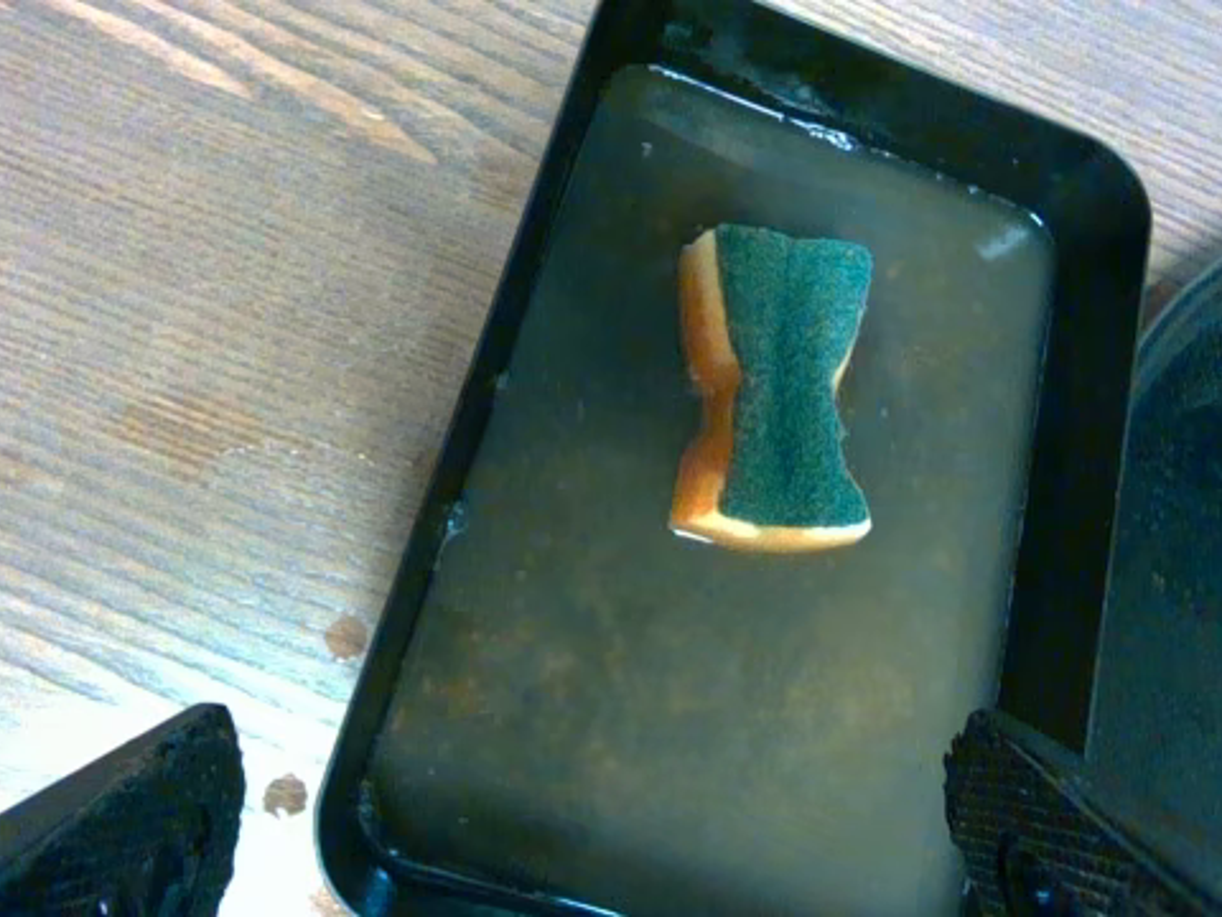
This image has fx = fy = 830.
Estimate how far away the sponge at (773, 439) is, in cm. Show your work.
Physical size ≈ 9.3 cm
Edges: (769, 551), (781, 236)
Size in the image = √((781 − 769)² + (551 − 236)²) = 315 px
Depth = focal length × physical size ÷ size in the image = 830 × 9.3 ÷ 315 = 24.5 cm
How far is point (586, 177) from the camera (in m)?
0.265
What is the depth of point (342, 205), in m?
0.253
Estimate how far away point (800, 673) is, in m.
0.247
